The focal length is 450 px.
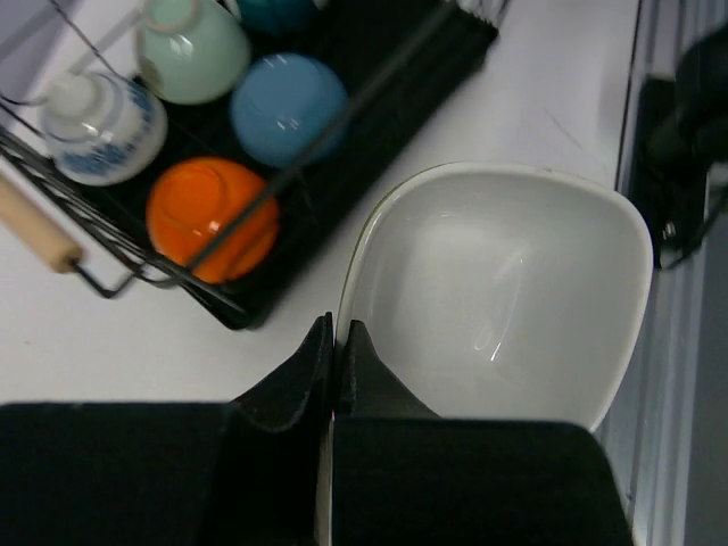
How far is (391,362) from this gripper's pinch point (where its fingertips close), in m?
0.032

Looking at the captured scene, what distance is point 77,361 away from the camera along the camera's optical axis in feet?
1.472

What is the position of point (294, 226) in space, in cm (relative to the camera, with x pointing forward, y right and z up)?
(43.0, -6.6, 4.7)

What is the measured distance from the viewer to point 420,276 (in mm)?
167

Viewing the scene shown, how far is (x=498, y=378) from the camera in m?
0.181

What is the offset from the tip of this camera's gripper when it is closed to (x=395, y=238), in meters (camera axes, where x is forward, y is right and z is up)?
(0.007, 0.017, 0.031)

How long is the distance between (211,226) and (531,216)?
0.276 metres

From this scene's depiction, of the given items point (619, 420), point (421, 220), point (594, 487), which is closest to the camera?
point (594, 487)

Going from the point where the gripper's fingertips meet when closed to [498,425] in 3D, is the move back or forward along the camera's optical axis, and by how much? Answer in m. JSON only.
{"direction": "back", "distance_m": 0.116}

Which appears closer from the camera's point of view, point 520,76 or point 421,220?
point 421,220

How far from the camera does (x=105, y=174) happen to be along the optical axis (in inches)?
16.58

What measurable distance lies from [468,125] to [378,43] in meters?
0.132

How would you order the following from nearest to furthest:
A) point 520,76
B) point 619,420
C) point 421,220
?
point 421,220 → point 619,420 → point 520,76

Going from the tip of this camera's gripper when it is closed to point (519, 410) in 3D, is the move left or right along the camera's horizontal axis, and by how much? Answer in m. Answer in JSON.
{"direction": "right", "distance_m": 0.068}

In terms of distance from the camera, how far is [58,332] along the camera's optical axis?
45.9 cm

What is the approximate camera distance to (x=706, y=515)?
14.78 inches

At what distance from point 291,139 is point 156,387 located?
273 mm

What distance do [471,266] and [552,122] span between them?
39.7cm

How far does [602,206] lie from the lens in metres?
0.137

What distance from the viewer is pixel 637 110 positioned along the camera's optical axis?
48.4 centimetres

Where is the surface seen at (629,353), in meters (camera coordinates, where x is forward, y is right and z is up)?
(0.151, 0.091, -0.026)

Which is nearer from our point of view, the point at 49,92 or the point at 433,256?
the point at 433,256

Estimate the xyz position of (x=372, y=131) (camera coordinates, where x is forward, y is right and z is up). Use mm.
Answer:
(456, 10, 148)

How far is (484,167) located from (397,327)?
0.225 ft

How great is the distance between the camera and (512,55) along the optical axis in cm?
51.5

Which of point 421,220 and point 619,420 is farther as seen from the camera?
point 619,420

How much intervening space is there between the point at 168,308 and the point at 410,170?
0.293 m
